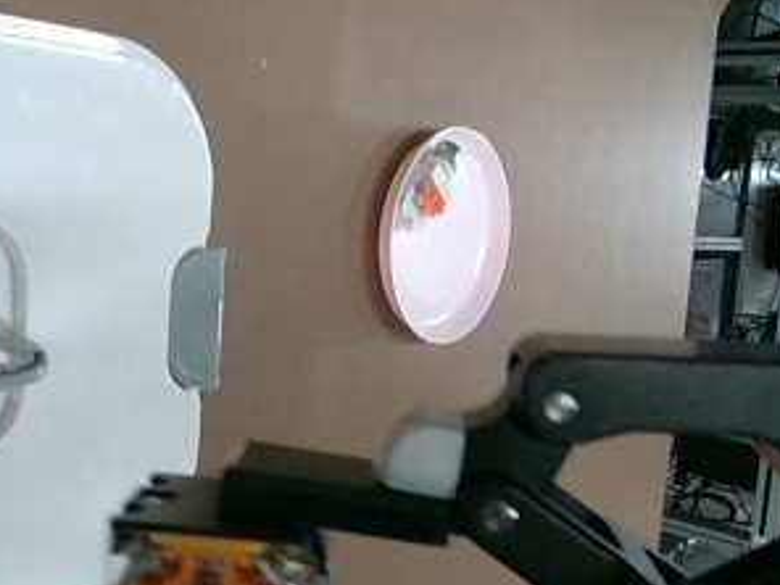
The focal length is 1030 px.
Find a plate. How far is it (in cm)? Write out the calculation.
Position in the image: (444, 230)
Edge pixels: (445, 130), (445, 343)
Apparent size = 343 - 130 = 213 px
True size ≈ 18.4 cm
Depth = focal length × true size / apparent size = 1030 × 18.4 / 213 = 89.0 cm
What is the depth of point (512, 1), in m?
0.94
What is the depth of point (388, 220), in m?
0.81
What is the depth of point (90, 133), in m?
0.41
